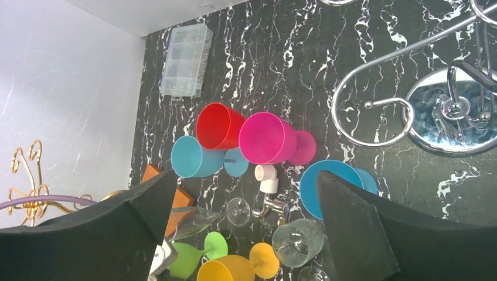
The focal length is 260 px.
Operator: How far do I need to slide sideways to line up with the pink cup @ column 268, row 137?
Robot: 38 mm to the right
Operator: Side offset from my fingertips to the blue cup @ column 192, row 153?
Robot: 114 mm to the left
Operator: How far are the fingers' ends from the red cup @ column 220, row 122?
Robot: 364 mm
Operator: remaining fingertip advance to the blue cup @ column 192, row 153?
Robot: 247 mm
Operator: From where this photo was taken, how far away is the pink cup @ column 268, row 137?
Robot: 449 mm
